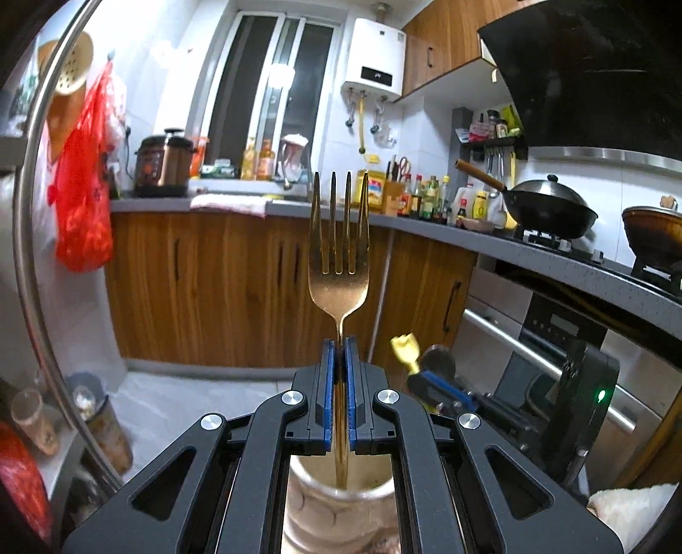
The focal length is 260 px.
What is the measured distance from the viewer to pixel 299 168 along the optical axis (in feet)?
4.434

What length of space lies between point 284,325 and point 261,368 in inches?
9.65

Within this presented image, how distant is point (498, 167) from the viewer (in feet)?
3.368

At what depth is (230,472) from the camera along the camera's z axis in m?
0.057

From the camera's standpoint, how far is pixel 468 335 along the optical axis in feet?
2.024

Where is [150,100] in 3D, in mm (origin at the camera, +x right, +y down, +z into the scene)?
(-951, -902, 803)

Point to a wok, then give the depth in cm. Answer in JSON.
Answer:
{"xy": [549, 205], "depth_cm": 54.3}

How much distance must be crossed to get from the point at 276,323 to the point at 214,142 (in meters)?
1.171

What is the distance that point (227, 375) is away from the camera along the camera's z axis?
3.436ft

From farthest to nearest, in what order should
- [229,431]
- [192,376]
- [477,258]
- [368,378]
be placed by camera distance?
[192,376], [477,258], [368,378], [229,431]

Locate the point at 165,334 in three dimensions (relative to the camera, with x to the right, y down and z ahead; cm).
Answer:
(-73.0, 21.6, 89.8)

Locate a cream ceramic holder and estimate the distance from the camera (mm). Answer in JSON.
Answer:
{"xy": [306, 503], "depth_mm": 123}

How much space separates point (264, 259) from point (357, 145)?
945 mm

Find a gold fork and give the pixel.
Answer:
(338, 255)

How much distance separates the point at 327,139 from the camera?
138.3cm

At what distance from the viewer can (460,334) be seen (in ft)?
2.121

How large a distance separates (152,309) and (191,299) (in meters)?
0.191

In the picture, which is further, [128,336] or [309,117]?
[309,117]

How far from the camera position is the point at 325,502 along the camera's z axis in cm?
11.8

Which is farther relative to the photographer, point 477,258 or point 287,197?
point 287,197
